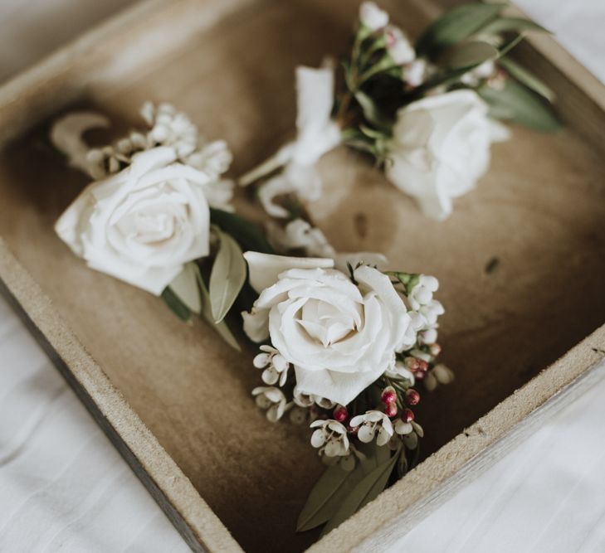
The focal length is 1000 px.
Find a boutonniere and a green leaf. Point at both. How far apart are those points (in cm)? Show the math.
Boutonniere: at (344, 367), depth ≈ 30.0 cm
Green leaf: at (226, 276), depth ≈ 33.4 cm
Difference in the image plane ≈ 4.7 cm
Depth difference = 33.4 - 30.0 = 3.4 cm
Distance = sqrt(difference in the image plane^2 + depth difference^2) = sqrt(4.7^2 + 3.4^2) = 5.8 cm
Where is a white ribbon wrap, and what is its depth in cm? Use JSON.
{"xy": [303, 146], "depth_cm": 37.5}
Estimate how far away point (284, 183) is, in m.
0.377
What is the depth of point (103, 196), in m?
0.322
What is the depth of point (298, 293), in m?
0.300
